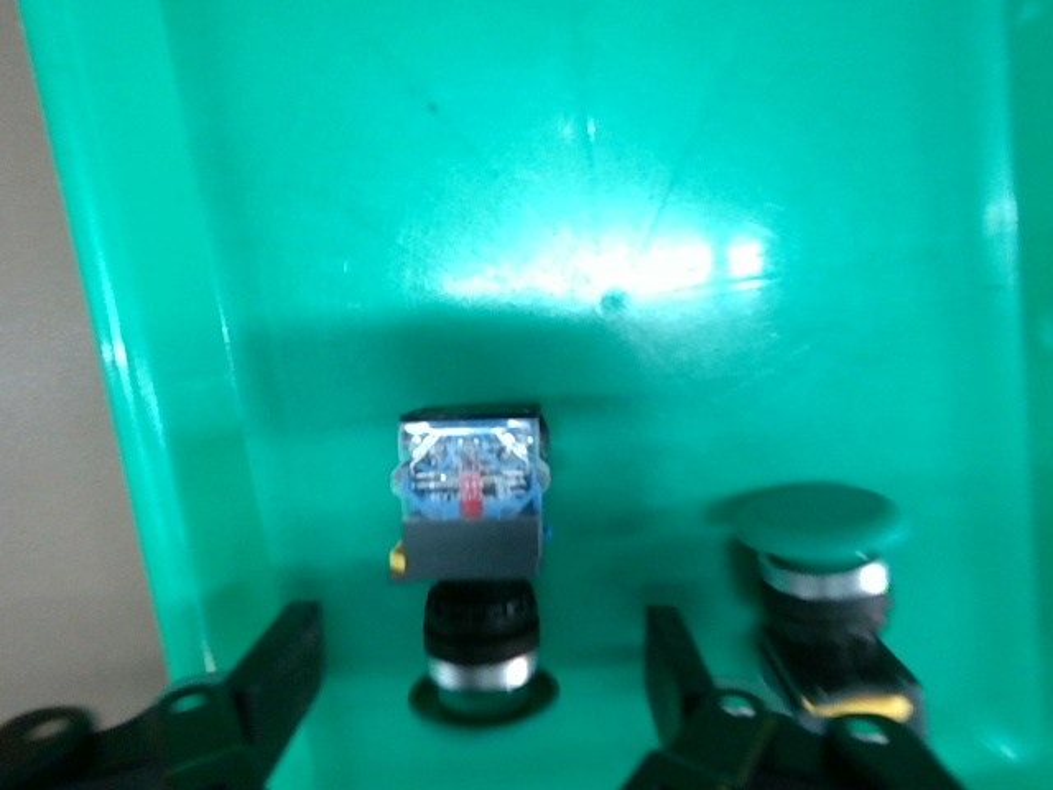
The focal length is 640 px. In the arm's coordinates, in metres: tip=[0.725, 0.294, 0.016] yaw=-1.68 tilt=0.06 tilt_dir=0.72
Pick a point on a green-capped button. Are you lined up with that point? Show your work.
Green-capped button: pixel (469, 545)
Going straight down, the gripper lands at: (488, 629)
Error right in the picture ≈ -0.003 m
Error up in the picture ≈ 0.026 m
Picture right, in the arm's axes = (cos(yaw), sin(yaw)) = (cos(-1.68), sin(-1.68)) = (-0.109, -0.994)
Picture up, in the arm's axes = (-sin(yaw), cos(yaw)) = (0.994, -0.109)
Move = error right × picture right + error up × picture up = -0.003 × (-0.109, -0.994) + 0.026 × (0.994, -0.109) = (0.026, 0.000) m
New position = tip + move = (0.725, 0.294) + (0.026, 0.000) = (0.751, 0.294) m
Length of the move = √(0.026² + 0.000²) = 0.026 m
Lined up (within 0.02 m)? 0.026 ≥ 0.02, so no
